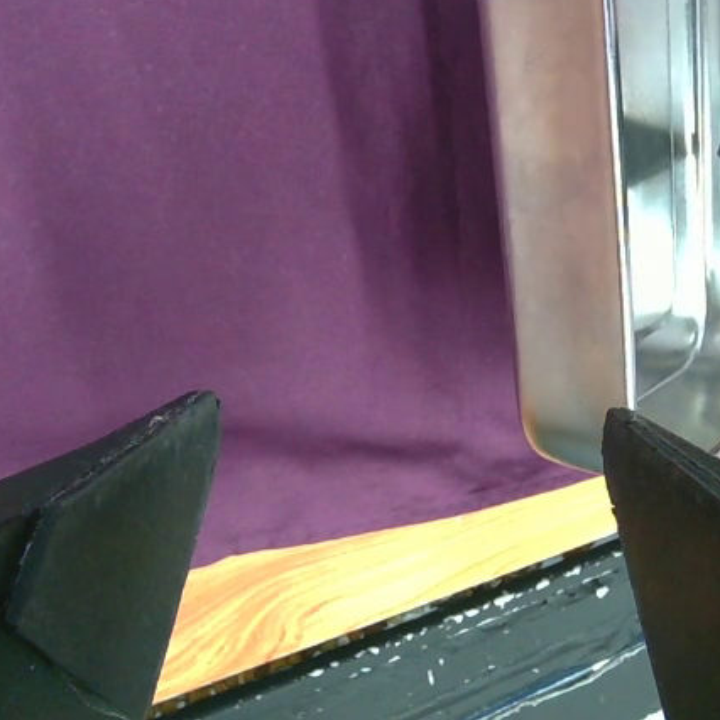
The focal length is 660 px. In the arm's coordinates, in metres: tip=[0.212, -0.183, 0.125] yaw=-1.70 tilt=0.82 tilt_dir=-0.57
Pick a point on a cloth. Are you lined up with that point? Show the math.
Cloth: pixel (173, 159)
Spot straight below the gripper: (288, 340)
Offset right in the picture ≈ -0.040 m
Offset up in the picture ≈ 0.063 m
Picture right, in the arm's axes = (cos(yaw), sin(yaw)) = (cos(-1.70), sin(-1.70)) = (-0.129, -0.992)
Picture up, in the arm's axes = (-sin(yaw), cos(yaw)) = (0.992, -0.129)
Move = offset right · picture right + offset up · picture up = -0.040 · (-0.129, -0.992) + 0.063 · (0.992, -0.129) = (0.068, 0.032) m
Goal = tip + move = (0.212, -0.183) + (0.068, 0.032) = (0.280, -0.151) m
Length of the move = √(0.068² + 0.032²) = 0.075 m
Lined up (within 0.02 m)? 0.075 ≥ 0.02, so no
